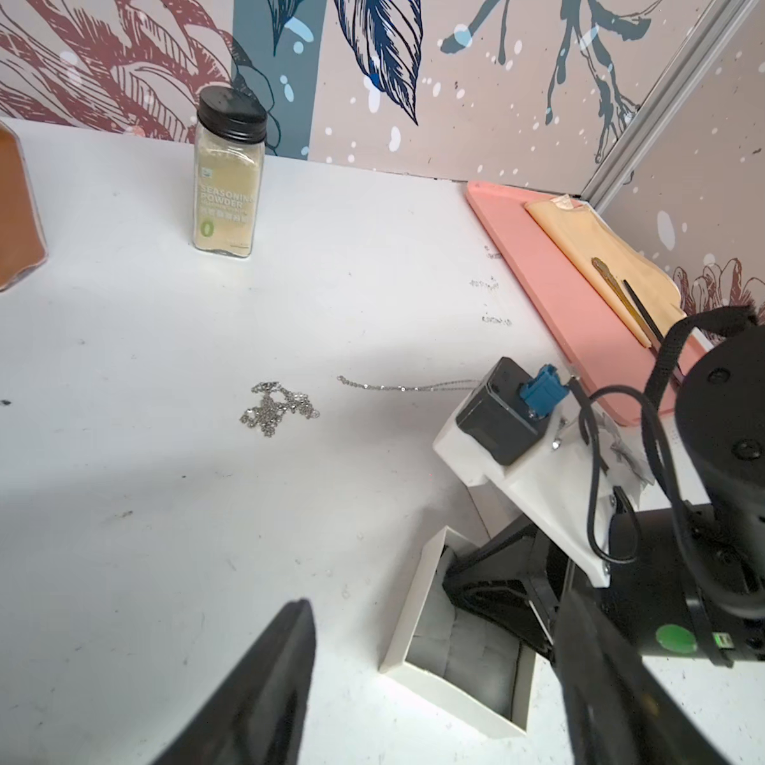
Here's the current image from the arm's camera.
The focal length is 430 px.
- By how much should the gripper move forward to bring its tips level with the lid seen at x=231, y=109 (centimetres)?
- About 26.5 centimetres
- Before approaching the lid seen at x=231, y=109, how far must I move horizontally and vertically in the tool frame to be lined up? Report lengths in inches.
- Left by 5.3 inches, up by 4.2 inches
